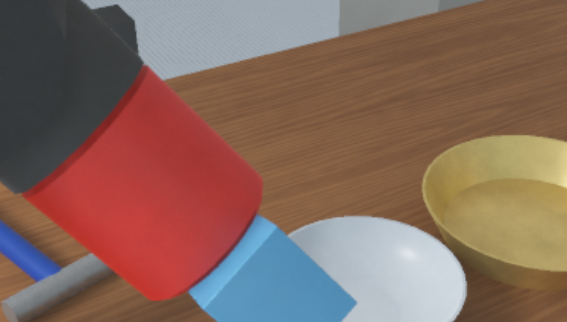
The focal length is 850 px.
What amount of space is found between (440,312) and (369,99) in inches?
16.89

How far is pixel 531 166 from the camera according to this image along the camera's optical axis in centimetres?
96.3

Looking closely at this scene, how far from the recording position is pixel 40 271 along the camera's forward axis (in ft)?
2.643

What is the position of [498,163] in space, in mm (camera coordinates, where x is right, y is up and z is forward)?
(244, -2, 963)

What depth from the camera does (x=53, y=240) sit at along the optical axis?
2.890 ft

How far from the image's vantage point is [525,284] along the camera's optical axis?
31.69 inches

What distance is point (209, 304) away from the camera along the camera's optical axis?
323 millimetres

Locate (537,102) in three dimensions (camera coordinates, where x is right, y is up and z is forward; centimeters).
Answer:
(33.5, 7.7, 112.2)

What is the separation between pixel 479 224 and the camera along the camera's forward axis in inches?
35.18

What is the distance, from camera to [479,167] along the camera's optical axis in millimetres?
958

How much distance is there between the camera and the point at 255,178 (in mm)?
357

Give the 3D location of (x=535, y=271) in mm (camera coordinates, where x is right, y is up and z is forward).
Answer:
(233, -101, 773)

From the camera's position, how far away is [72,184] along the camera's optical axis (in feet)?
1.043
